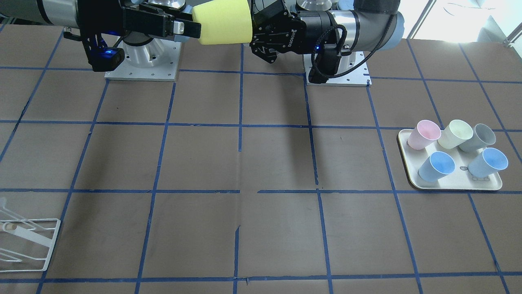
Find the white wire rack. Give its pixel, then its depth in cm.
(27, 245), 74.3 cm
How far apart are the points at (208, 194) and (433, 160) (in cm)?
70.0
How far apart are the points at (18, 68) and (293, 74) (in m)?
1.018
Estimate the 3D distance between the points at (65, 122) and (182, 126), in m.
0.383
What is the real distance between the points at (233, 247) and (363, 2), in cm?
64.5
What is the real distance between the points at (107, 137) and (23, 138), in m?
0.258
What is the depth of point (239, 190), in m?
0.856
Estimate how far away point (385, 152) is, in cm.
94.2
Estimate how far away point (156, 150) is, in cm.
90.8
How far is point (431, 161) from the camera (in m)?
0.878
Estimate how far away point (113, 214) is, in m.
0.801
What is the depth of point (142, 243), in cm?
76.6
